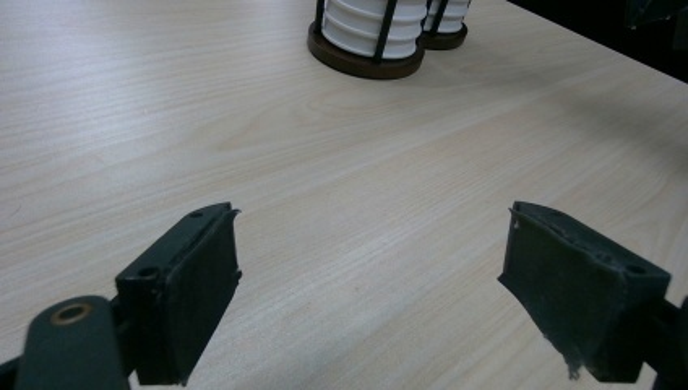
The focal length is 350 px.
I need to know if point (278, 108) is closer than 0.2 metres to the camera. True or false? False
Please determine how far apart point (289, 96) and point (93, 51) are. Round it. 0.14 metres
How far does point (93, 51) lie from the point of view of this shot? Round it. 0.25 metres
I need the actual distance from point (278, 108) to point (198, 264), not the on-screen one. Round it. 0.18 metres
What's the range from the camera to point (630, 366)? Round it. 0.07 metres
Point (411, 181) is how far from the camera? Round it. 0.21 metres
